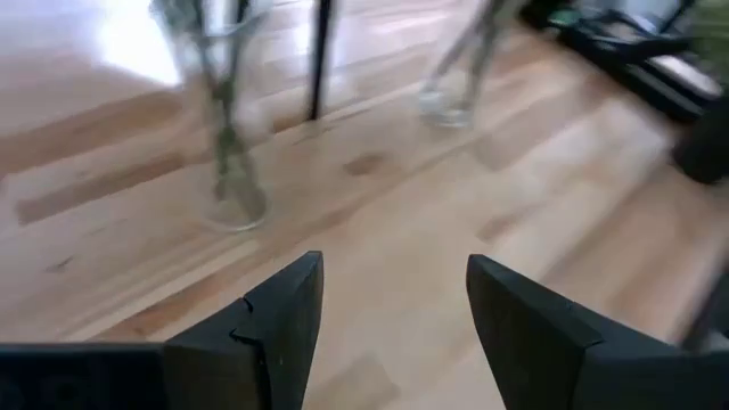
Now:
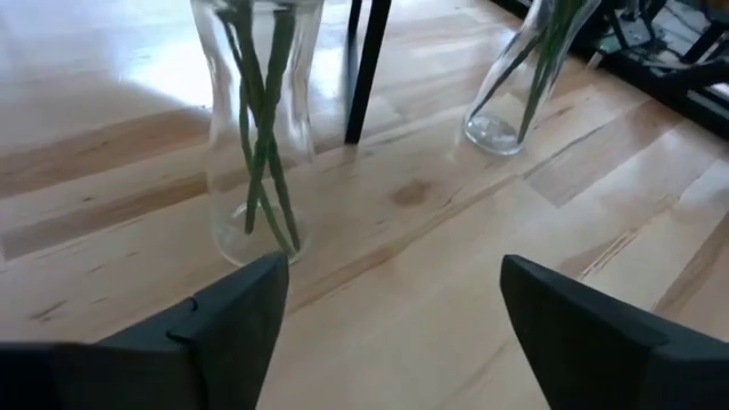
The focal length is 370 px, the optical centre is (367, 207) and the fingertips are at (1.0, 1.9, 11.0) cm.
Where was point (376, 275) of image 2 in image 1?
[329, 233]
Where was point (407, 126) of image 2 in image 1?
[367, 102]
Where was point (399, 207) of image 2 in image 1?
[352, 177]
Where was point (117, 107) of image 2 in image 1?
[99, 90]
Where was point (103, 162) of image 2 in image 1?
[94, 140]
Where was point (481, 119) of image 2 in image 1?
[434, 95]
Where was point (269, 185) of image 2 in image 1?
[235, 161]
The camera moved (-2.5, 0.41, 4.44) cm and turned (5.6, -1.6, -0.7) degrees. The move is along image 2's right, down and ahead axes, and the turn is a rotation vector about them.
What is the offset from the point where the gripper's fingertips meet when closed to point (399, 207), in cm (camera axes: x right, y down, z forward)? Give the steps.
Same point in image 1: (352, 177)
Lens distortion: small
With the camera's turn undone = (352, 177) rotated by (-5.6, 1.6, 0.7) degrees = (363, 213)
Shift in x = 363 − 399 = -36 px
Pixels from centre = 363 − 367 = -4 px
Depth = (focal length × move right − pixels from centre × move ahead) / shift = (370 × (-2.5) − (-4) × 4.44) / (-36) = (-925 − (-17.76)) / (-36) = -907.24 / (-36) = 25.2 cm
Right of the camera = (x − centre x) × depth / focal length = (399 − 367) × 25.2 / 370 = 2.2 cm
Down from the camera = (y − centre y) × depth / focal length = (207 − 207) × 25.2 / 370 = 0.0 cm
Offset = (right, down, depth) − fingertips = (2.2, 0.0, 25.2) − (1.0, 1.9, 11.0) = (1.2, -1.9, 14.2) cm
Would closing now pinch that exact spot? no
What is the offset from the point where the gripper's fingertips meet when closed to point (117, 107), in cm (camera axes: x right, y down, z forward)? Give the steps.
Same point in image 1: (99, 90)
Lens distortion: small, but the parallax is too slight for a reliable depth
Estimated depth ≈ 26.3 cm
Right of the camera ≈ -17.9 cm
Down from the camera ≈ -7.2 cm
Offset = (right, down, depth) − fingertips = (-17.9, -7.2, 26.3) − (1.0, 1.9, 11.0) = (-18.9, -9.1, 15.3) cm
Would closing now pinch that exact spot? no
